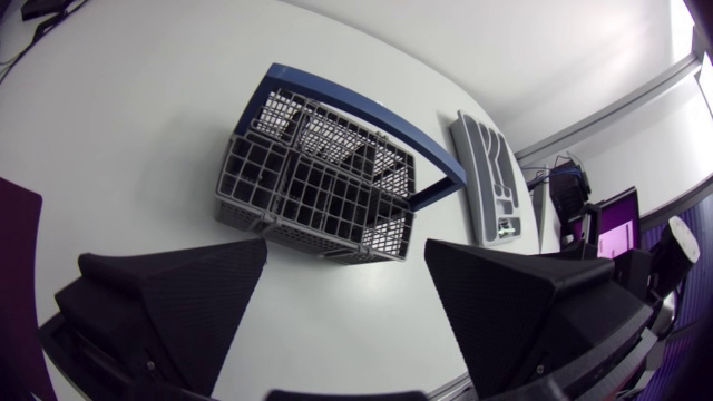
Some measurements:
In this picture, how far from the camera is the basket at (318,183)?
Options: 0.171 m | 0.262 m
0.262 m
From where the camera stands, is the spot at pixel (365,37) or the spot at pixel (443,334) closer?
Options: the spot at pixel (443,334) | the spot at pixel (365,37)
the spot at pixel (443,334)
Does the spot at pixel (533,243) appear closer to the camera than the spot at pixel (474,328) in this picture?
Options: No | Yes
No
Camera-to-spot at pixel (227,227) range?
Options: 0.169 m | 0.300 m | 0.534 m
0.300 m
